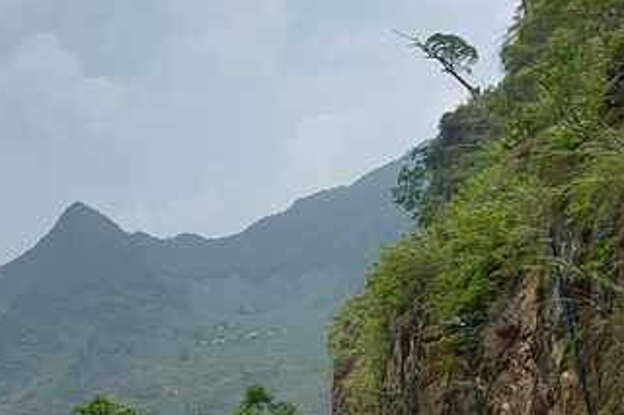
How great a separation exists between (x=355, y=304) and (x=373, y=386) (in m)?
17.5

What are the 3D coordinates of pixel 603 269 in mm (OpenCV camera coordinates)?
(5801, 1303, 20664)

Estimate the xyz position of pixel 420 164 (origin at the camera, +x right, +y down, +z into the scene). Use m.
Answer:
(8.03, -3.21, 76.56)

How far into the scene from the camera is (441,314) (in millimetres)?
45373

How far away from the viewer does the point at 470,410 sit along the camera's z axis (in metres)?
44.1

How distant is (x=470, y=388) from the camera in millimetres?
43972

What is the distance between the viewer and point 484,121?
68693mm

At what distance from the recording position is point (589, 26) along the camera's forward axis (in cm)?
2012

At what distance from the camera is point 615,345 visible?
17.3 meters

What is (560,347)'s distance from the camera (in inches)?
1058

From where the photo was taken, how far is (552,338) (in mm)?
28946

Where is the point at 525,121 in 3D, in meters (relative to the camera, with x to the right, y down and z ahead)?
(7.23, -2.92, 35.26)

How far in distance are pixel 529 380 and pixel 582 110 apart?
47.1 feet

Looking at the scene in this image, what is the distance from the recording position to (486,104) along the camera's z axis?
60.5 metres

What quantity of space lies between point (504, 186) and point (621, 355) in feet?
58.1
